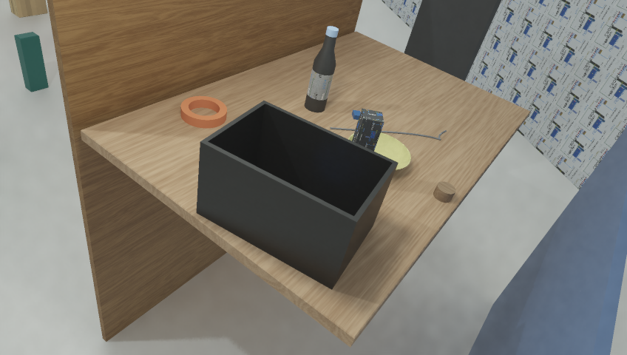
What's the camera's distance to the bottle at (322, 73)?
Approximately 118.2 cm
Estimate depth: point (322, 176).
Approximately 92.6 cm
What's the camera's distance to the cylinder at (444, 191)?
Approximately 103.9 cm
Please tell me the depth of point (148, 127) as seen from the camera.
Approximately 104.7 cm
